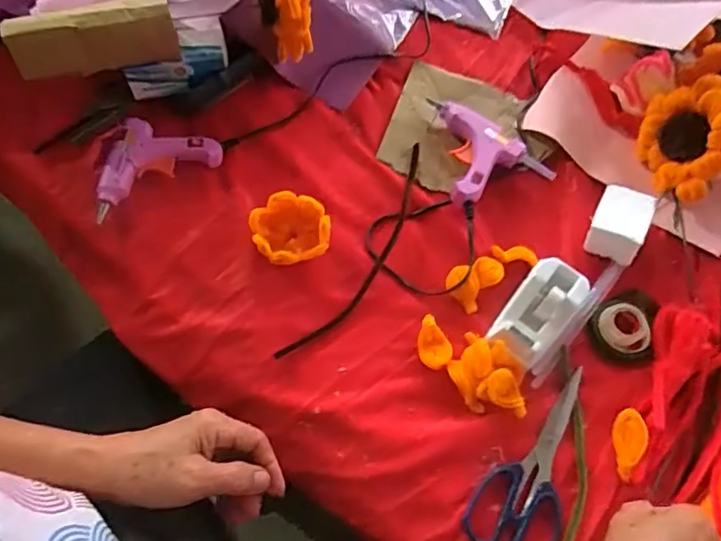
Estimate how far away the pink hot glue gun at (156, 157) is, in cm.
56.6
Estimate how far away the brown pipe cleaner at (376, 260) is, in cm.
54.5
